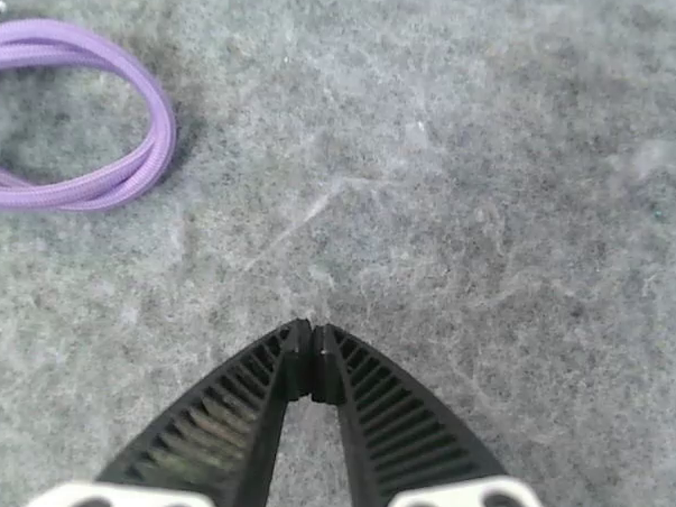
Query: How far does the camera sit from point (3, 316)? No need to be exact. Say it as you would aloud.
Result: One hundred thirty-seven millimetres
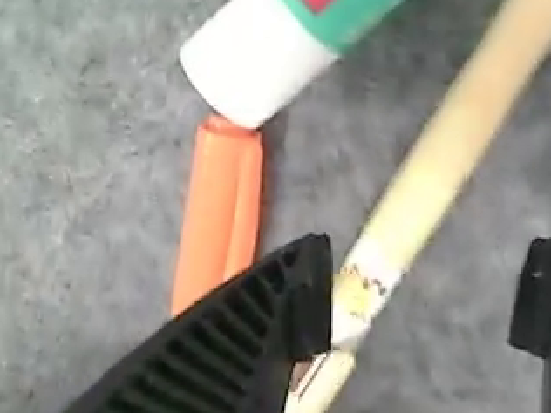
Query: How far does the camera sit from point (353, 347)? No need to be exact. Say it as you would aloud.
Result: One hundred fifty-two millimetres
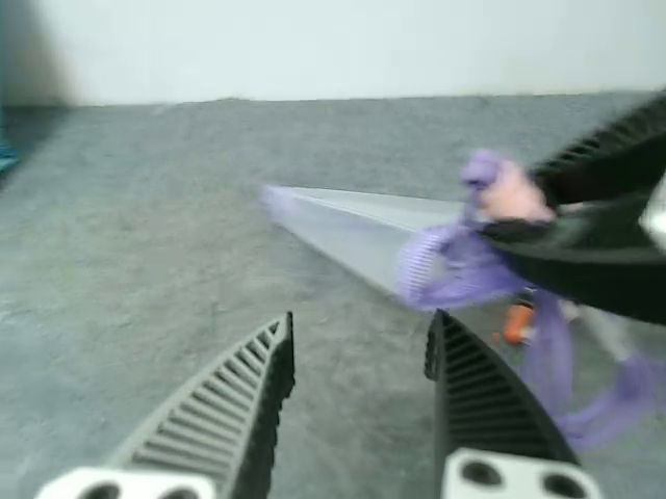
Query: How far does the camera sit from point (503, 319)? No need to be exact. Say it as you would aloud.
Result: Three hundred fifteen millimetres
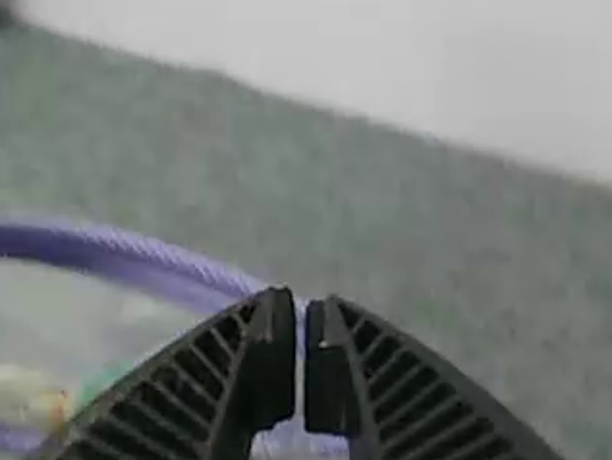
Query: How far does the camera sit from point (232, 45)? No need to be exact. Say it as you would aloud.
Result: Five hundred seventy-four millimetres
